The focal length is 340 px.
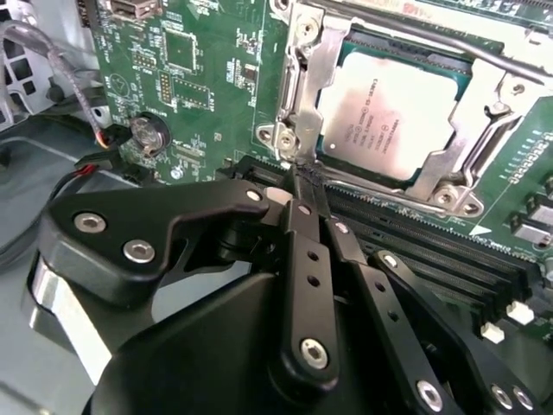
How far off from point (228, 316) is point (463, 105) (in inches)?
3.91

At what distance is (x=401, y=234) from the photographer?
16.1 cm

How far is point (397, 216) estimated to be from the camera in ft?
0.52

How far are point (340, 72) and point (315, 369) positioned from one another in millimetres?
98

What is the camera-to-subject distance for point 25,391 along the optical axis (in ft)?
0.43

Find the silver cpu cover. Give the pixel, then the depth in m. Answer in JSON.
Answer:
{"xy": [311, 70], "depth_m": 0.125}

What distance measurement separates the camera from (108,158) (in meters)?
0.21

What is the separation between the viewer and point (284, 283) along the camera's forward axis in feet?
0.27

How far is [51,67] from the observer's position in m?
0.22

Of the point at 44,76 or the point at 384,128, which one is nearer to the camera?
the point at 384,128

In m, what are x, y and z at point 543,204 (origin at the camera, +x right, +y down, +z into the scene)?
(0.097, 0.000, 0.122)

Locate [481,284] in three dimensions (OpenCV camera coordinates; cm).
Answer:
(9.6, 3.7, 15.7)

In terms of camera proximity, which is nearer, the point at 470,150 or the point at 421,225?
the point at 470,150

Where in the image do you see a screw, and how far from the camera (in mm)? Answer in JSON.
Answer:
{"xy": [283, 137], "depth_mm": 150}

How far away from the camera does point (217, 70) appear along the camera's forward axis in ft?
0.49

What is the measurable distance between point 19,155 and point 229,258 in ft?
0.66

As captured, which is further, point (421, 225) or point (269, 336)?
point (421, 225)

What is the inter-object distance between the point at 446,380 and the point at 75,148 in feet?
0.81

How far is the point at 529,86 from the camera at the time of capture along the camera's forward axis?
0.338 ft
